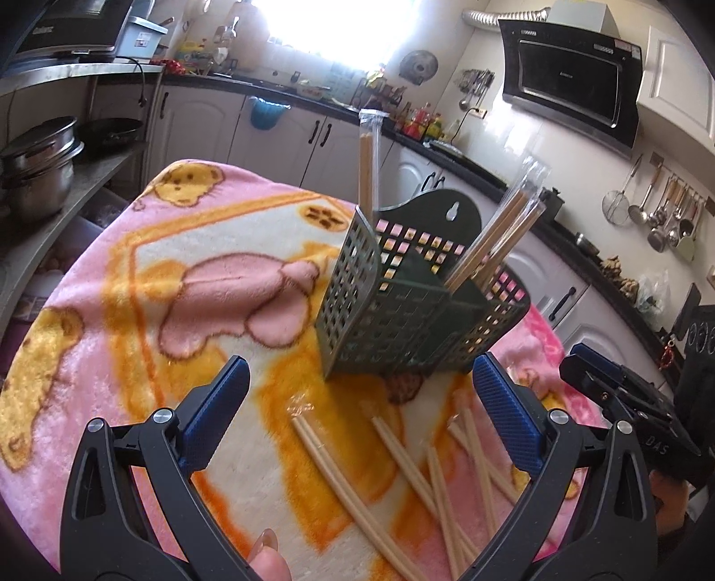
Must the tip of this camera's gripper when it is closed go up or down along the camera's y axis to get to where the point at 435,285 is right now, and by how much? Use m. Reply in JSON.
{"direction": "up", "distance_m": 0.034}

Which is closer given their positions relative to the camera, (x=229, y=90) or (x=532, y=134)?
(x=229, y=90)

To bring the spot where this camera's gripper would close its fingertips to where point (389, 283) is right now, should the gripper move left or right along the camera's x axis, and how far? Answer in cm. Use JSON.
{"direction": "right", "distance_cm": 2.0}

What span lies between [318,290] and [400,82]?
1962mm

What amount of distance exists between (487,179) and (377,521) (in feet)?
4.398

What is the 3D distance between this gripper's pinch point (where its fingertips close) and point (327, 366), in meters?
0.092

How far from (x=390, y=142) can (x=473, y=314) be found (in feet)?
4.635

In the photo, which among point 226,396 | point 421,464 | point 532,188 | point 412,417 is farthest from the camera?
point 412,417

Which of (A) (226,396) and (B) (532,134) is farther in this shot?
(B) (532,134)

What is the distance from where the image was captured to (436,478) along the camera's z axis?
16.9 centimetres

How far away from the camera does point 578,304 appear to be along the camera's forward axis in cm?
60.4

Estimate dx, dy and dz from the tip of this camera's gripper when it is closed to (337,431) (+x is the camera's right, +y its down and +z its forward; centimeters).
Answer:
(-1.4, 7.3, 5.2)

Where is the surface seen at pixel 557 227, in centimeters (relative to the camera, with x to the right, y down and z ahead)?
(97.3, -27.7, 105.7)

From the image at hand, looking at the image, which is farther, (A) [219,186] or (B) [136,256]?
(A) [219,186]

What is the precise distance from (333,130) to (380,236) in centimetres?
123.6

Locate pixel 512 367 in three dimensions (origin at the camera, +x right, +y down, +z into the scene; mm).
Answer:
(214, 113, 324)

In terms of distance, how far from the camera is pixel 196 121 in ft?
3.011

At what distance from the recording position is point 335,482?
146 millimetres

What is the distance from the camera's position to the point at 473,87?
1.474m

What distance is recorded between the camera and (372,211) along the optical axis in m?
0.205

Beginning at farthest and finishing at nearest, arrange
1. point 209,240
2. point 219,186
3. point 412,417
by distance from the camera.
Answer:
point 219,186 > point 209,240 > point 412,417

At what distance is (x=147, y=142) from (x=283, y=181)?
0.736m

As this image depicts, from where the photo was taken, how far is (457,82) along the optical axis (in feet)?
5.182

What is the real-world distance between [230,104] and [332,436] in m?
1.303

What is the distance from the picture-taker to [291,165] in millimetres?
1269

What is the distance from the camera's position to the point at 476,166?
107.7 centimetres

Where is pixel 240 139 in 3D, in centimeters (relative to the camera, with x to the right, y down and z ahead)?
(-54.2, -67.5, 107.2)
